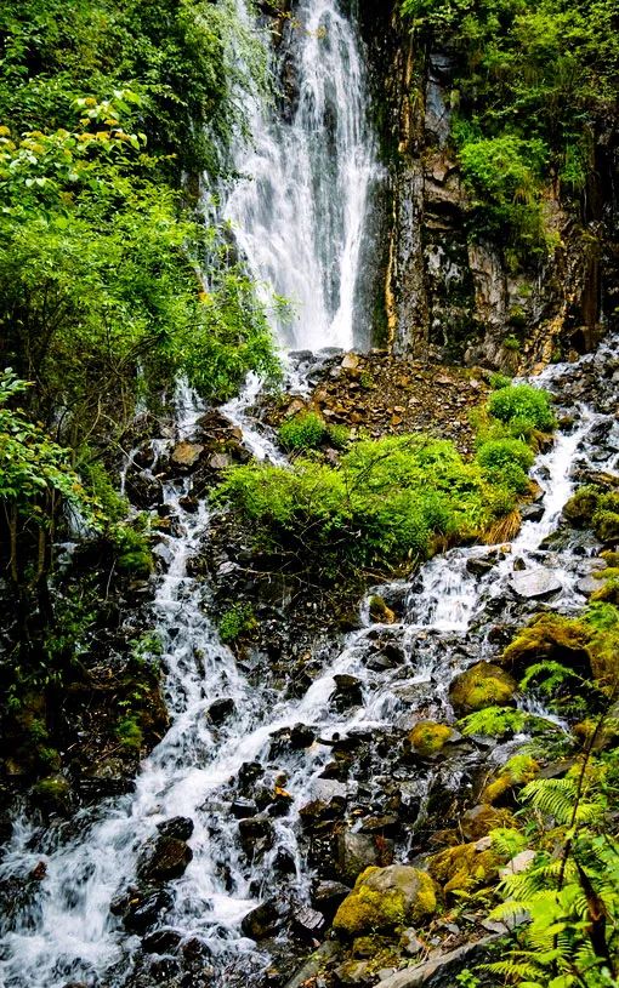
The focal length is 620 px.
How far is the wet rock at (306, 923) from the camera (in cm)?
449.2
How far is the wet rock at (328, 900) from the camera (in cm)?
459.8
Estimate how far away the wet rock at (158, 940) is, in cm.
468.4
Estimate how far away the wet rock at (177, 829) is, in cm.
557.4
